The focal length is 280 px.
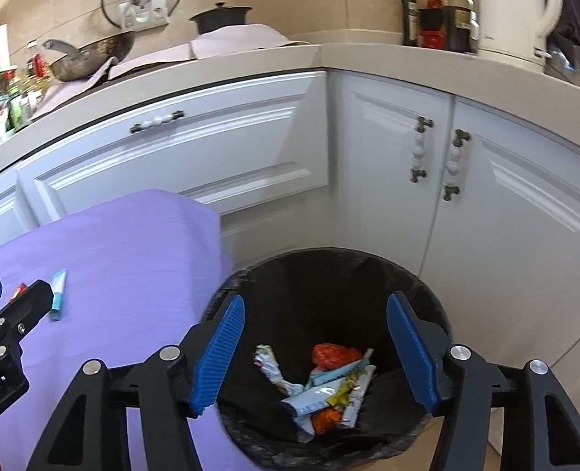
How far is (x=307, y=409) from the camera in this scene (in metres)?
0.309

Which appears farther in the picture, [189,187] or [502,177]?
[189,187]

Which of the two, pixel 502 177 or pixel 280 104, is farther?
pixel 280 104

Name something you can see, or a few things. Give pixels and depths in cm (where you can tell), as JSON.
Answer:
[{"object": "tube", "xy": [58, 285]}, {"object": "black lined bin", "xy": [329, 279], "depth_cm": 38.1}, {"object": "kettle", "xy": [518, 0]}]

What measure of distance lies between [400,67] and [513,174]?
243mm

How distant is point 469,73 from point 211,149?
20.40 inches

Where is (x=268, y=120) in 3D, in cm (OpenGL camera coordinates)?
(-5.2, 25.9, -60.2)

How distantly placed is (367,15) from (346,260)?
723 millimetres

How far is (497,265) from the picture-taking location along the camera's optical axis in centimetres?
34.8

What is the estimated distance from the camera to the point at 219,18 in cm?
64.1

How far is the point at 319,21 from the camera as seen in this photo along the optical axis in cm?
73.5

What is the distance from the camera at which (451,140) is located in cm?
36.4

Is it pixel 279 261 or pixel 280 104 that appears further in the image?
pixel 280 104

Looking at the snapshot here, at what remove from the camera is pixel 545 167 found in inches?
8.95

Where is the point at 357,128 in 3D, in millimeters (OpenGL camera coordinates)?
(150, 243, -597)

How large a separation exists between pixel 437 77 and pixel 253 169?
45.7 centimetres

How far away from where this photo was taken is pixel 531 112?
0.203m

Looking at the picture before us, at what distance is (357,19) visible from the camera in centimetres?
61.3
